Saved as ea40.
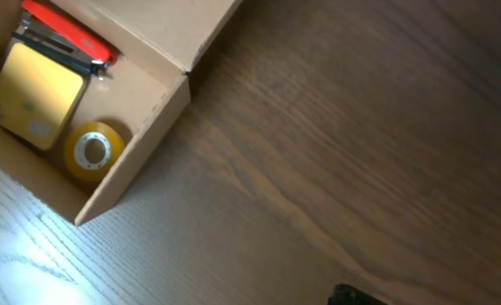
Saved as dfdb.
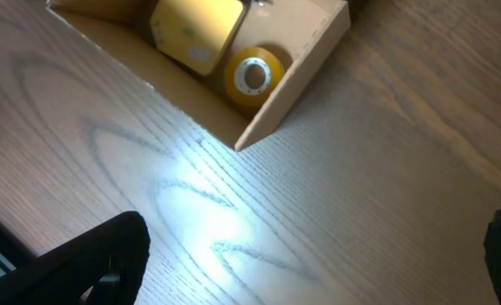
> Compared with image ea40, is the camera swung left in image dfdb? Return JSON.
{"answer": "yes"}
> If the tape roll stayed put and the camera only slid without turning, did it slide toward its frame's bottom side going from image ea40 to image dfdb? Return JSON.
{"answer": "yes"}
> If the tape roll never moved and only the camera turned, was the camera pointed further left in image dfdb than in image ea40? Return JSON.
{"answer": "yes"}
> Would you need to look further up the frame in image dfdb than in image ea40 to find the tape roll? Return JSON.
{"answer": "yes"}
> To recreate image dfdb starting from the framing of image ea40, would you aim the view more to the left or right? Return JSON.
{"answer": "left"}
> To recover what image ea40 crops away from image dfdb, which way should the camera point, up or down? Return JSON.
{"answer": "down"}
